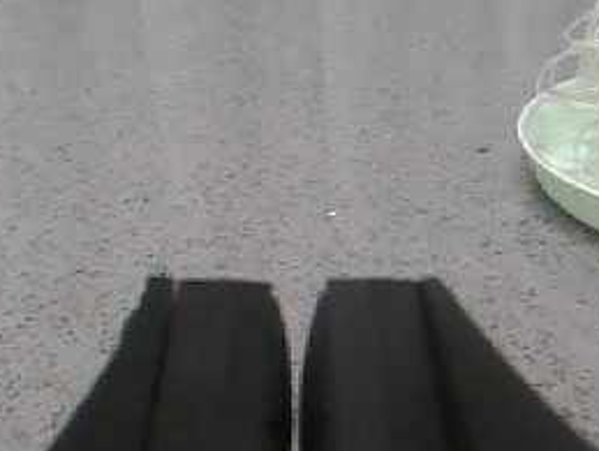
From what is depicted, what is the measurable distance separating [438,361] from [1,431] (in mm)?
228

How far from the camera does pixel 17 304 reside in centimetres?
37.0

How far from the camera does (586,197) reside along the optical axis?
1.246 ft

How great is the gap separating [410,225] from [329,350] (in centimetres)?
30.7

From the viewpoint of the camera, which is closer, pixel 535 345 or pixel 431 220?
pixel 535 345

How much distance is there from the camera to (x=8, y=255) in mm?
402

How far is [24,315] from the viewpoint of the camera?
1.186 feet

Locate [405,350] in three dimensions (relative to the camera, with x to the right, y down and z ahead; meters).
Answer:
(0.010, 0.011, 0.105)

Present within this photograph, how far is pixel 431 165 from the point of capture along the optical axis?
0.461m

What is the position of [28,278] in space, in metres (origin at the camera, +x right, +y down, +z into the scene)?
(-0.091, 0.017, 0.386)

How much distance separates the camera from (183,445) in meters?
0.089

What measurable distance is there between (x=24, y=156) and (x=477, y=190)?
198 mm

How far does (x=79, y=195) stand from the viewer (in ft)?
1.476

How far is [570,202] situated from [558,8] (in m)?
0.329

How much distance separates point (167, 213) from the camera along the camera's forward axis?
1.407 ft

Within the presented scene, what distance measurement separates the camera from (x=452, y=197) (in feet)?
1.406

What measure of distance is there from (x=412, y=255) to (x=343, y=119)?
0.475 ft

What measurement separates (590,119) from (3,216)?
0.224 meters

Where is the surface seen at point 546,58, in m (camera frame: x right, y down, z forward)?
(0.130, -0.087, 0.590)
